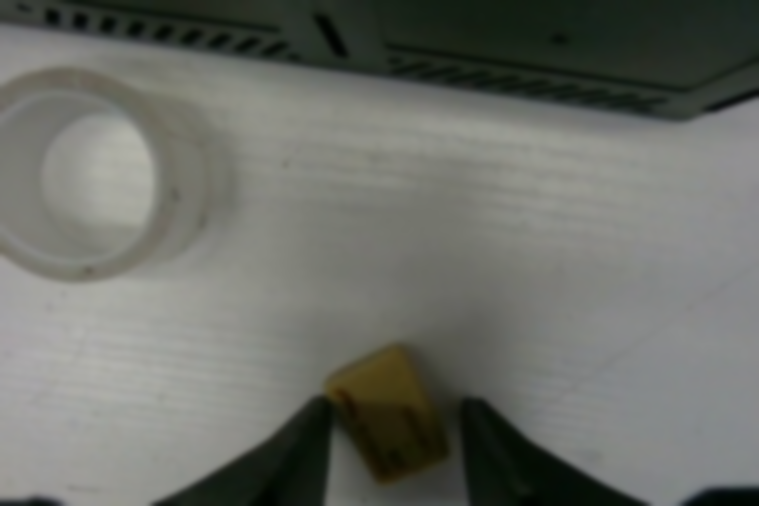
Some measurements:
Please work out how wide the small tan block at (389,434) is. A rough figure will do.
23 millimeters.
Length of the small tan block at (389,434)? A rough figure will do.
33 millimeters.
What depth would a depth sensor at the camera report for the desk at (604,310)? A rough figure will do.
144 millimeters.
